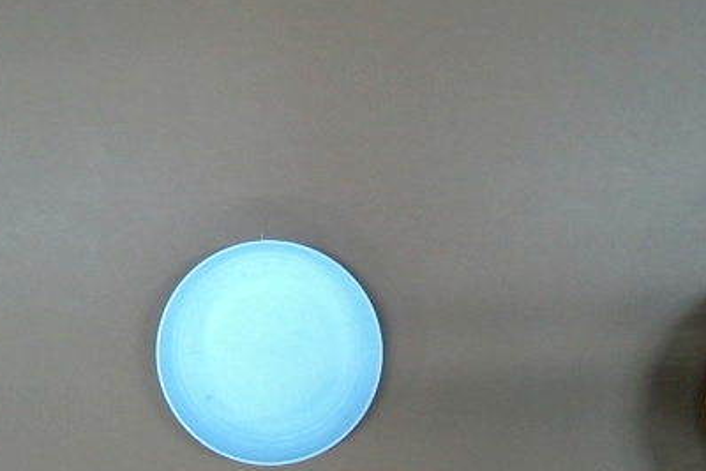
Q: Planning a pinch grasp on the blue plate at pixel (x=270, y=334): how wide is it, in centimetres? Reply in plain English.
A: The real width of the blue plate at pixel (x=270, y=334) is roughly 19.8 cm.
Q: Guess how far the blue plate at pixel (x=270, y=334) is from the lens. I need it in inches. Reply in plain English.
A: From the viewpoint of this photo, the blue plate at pixel (x=270, y=334) is 24.4 in away.
